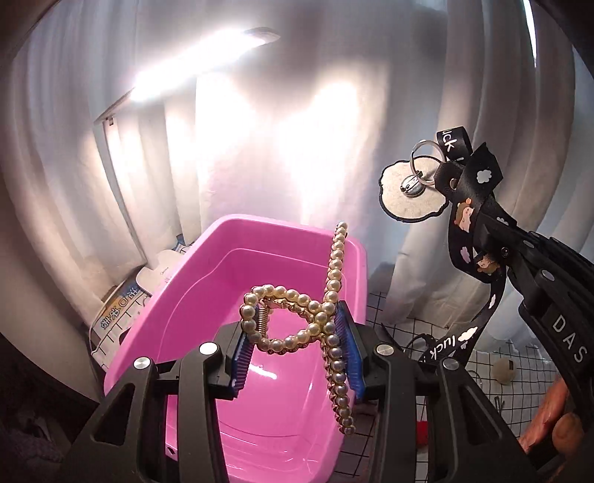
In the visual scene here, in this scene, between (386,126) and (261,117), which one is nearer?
(386,126)

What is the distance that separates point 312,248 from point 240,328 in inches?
10.95

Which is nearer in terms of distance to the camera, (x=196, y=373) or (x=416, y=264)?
(x=196, y=373)

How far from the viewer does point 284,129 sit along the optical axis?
0.346m

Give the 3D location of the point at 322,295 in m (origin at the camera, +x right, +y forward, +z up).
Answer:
(0.046, 0.413, -0.086)

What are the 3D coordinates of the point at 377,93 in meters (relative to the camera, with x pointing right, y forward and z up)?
(0.090, 0.204, 0.175)

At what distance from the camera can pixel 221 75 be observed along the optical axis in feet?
0.775

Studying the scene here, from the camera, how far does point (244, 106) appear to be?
11.20 inches

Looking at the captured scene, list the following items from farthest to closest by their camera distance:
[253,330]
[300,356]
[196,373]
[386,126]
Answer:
[300,356], [386,126], [253,330], [196,373]

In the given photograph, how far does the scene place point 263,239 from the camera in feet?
1.260

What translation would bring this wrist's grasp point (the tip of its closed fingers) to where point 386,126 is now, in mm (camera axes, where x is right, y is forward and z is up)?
(104, 93, 177)

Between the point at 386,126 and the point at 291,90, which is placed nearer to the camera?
the point at 386,126

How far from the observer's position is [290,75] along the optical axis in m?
0.259

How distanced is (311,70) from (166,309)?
1.243ft

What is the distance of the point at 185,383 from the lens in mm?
57

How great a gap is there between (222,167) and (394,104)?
261 mm

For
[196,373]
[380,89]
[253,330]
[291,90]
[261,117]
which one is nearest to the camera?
[196,373]

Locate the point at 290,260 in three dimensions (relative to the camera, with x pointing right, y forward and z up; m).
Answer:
(-0.012, 0.392, -0.020)

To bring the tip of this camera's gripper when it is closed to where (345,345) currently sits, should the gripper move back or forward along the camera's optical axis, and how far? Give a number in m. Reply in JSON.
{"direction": "back", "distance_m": 0.038}

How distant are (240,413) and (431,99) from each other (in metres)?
0.530

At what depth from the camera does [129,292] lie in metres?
0.450

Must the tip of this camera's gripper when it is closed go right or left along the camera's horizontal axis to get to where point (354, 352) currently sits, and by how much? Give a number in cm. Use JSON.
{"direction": "right", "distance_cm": 2.2}

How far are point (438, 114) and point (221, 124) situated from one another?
0.297 meters

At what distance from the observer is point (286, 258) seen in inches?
15.43

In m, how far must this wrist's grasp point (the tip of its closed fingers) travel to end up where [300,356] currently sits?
0.298

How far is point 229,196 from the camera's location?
0.368m

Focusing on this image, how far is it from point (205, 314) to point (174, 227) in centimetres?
32.6
